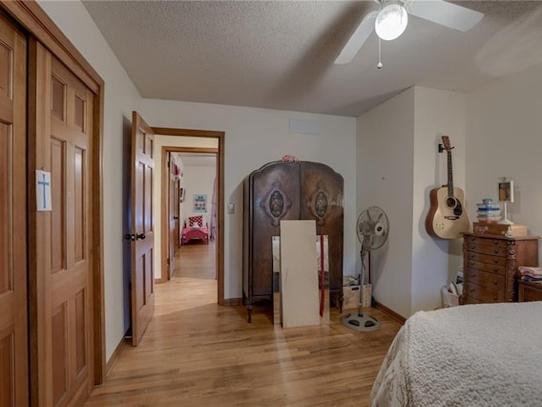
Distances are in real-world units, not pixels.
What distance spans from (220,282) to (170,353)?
1056 mm

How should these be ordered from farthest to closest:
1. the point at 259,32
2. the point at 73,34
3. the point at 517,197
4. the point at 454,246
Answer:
the point at 454,246 → the point at 517,197 → the point at 259,32 → the point at 73,34

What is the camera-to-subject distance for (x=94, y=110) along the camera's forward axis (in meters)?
1.81

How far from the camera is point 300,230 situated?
2.79 m

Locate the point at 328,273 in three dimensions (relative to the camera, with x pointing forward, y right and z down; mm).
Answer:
(2873, 650, 779)

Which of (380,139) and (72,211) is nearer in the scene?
(72,211)

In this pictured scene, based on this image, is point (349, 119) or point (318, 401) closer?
point (318, 401)

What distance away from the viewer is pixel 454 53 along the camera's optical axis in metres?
1.95

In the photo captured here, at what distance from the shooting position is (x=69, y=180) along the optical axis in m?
1.51

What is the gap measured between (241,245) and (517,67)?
3.17 m

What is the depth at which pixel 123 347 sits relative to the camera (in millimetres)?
2288

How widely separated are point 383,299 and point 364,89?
2.34 m

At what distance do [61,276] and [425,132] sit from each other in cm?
309

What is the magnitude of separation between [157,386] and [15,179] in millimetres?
1533

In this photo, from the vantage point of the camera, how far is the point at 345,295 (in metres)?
3.06

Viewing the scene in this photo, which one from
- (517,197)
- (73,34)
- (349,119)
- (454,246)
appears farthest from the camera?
(349,119)

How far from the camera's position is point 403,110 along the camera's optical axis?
8.80ft

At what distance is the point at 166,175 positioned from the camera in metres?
4.17

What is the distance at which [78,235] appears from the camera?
164 centimetres

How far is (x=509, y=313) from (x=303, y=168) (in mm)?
2096

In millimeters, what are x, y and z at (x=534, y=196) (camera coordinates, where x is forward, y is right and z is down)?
(2087, 2216, -60)

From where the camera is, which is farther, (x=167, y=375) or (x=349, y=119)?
(x=349, y=119)

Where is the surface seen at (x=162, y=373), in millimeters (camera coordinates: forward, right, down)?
(1955, -787, 1242)
